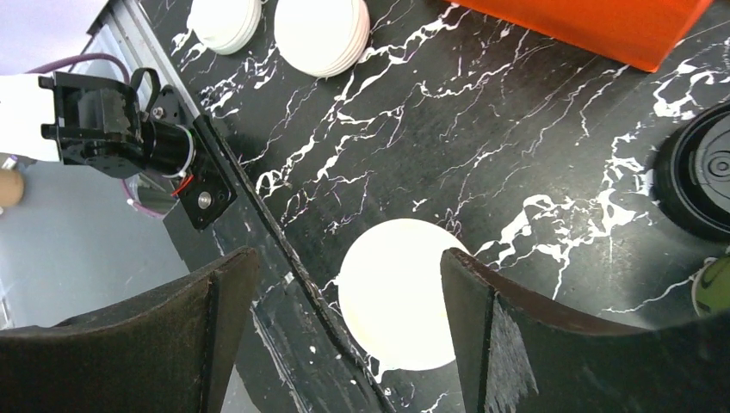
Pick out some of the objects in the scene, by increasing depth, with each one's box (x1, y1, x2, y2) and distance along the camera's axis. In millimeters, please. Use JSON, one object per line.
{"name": "white round plate", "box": [336, 219, 467, 371], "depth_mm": 223}
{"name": "black round container", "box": [654, 102, 730, 242], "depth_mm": 225}
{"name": "orange plastic bin", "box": [457, 0, 712, 72], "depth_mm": 232}
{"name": "white round plate", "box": [275, 0, 360, 73], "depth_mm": 359}

